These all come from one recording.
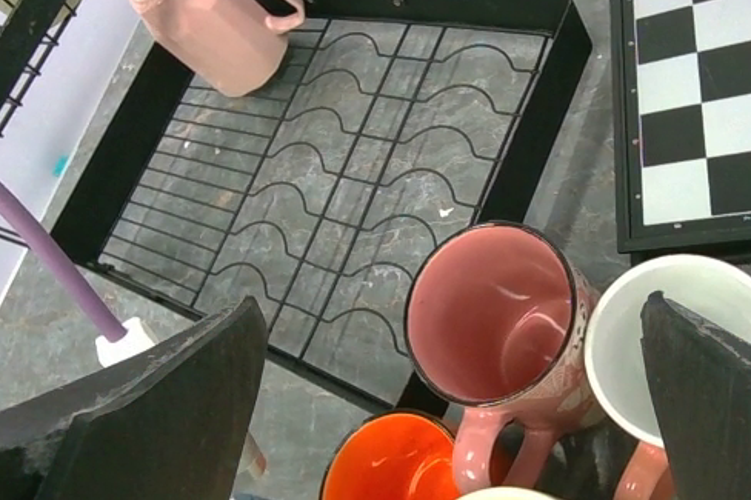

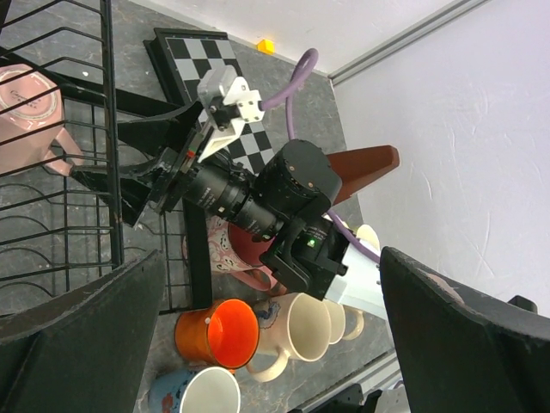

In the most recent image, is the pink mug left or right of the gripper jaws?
left
